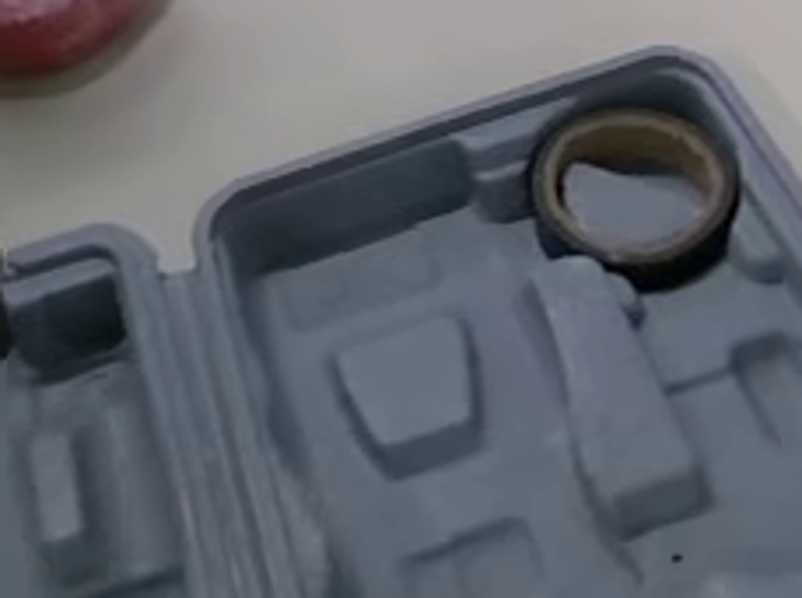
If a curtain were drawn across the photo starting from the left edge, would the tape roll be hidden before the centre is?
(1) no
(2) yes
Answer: (1)
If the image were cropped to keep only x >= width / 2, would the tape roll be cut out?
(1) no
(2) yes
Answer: (1)
